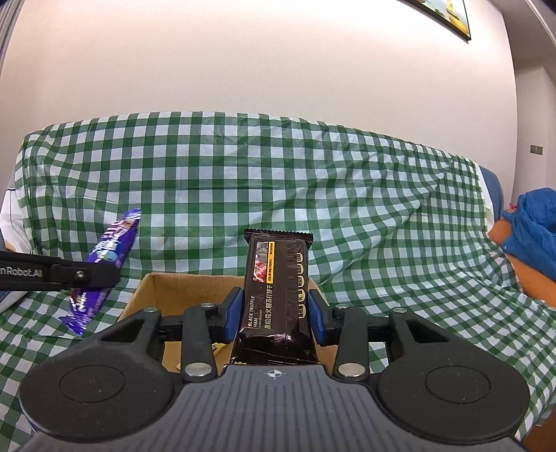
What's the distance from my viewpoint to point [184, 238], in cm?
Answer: I'd estimate 59.7 cm.
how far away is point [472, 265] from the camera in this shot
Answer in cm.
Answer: Its depth is about 77.5 cm.
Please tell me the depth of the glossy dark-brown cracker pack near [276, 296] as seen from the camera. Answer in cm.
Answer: Approximately 13.5 cm.
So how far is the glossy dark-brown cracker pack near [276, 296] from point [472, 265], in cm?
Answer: Just about 99.1 cm.
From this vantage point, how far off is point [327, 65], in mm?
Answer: It's about 760 mm away.
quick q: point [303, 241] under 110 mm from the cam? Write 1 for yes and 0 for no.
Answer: 0
